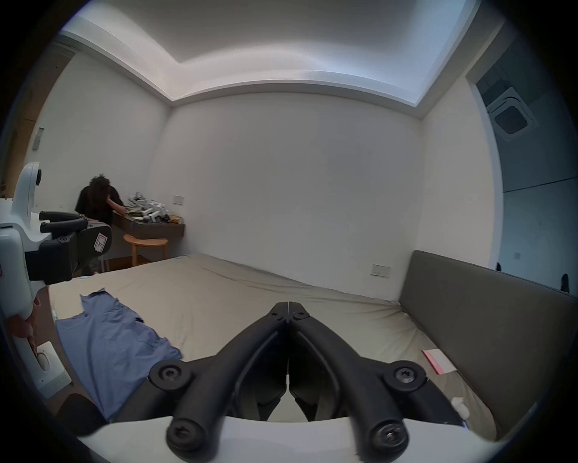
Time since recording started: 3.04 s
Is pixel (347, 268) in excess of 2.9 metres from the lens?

no

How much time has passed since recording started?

3.04 s have passed since recording started.

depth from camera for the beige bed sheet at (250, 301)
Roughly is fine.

0.9 metres

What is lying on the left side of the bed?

It is a piece of blue clothing, spread out flat.

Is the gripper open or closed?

The gripper is closed, with its fingers meeting at the tips.

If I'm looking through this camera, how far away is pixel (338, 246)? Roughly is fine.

1.4 metres

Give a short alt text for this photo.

Robot gripper facing a bed in a white-walled room

